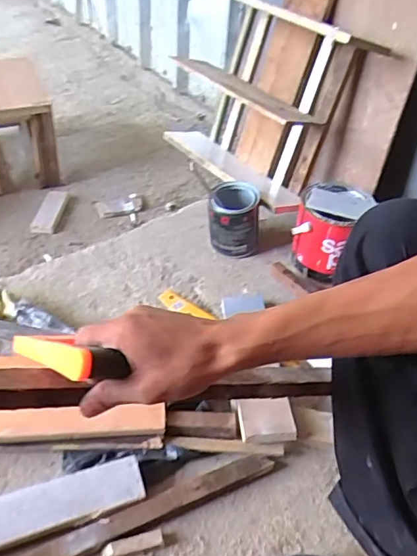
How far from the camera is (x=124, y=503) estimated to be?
680 millimetres

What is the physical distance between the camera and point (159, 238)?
114.5 centimetres

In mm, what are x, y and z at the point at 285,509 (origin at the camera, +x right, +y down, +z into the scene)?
(110, 327, 710)

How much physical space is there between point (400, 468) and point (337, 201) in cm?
62.3

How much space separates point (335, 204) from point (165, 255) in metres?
0.375

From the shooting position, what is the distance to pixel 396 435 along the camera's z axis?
0.483m

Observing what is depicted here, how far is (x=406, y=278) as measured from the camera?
1.252 ft

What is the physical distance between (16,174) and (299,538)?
44.77 inches

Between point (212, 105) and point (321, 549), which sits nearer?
point (321, 549)

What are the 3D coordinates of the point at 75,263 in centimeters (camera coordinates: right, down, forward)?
(-27.5, -3.1, 106.6)

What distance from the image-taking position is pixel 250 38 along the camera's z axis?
1.226 m

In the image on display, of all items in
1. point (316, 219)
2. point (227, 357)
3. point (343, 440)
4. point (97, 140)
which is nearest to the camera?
point (227, 357)

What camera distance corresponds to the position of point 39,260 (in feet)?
3.595

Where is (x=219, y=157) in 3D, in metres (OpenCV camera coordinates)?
(0.028, -0.298, 1.242)

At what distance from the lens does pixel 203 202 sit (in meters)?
1.262

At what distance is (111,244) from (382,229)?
76.3 cm

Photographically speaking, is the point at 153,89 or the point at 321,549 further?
the point at 153,89

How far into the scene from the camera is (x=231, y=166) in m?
1.225

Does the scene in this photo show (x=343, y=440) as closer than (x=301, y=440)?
Yes

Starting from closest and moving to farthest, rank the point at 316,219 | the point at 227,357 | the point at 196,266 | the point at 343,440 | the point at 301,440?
the point at 227,357, the point at 343,440, the point at 301,440, the point at 316,219, the point at 196,266

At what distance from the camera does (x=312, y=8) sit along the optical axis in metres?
1.070

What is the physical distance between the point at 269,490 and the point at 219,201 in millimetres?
557

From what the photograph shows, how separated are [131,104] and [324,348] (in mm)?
1509
